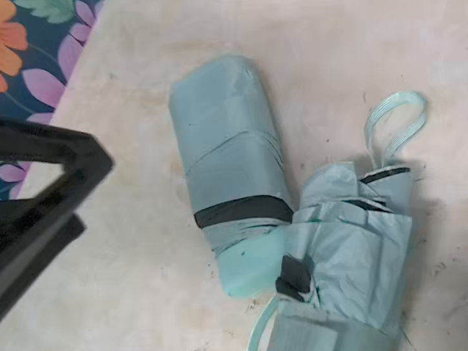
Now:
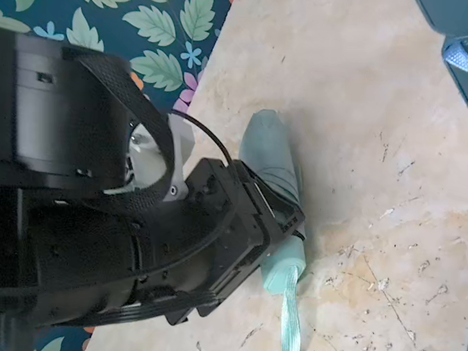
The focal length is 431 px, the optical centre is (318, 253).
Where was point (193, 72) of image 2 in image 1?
[89, 1]
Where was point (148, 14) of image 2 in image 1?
out of view
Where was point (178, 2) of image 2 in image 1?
out of view
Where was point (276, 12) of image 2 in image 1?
out of view
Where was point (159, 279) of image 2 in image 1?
moved
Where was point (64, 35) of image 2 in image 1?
out of view
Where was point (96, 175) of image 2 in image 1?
moved
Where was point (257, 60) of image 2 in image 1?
out of view
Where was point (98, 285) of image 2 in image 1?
moved
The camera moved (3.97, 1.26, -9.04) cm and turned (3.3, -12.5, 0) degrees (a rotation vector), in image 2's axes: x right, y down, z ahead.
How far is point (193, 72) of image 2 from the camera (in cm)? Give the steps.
Match in image 1: (89, 1)
Lens distortion: small, but non-square pixels can throw off triangulation
Depth by eye ≈ 63.4 cm
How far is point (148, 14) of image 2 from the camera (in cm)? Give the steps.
Match in image 1: out of view, so can't triangulate
Depth by eye ≈ 57.4 cm
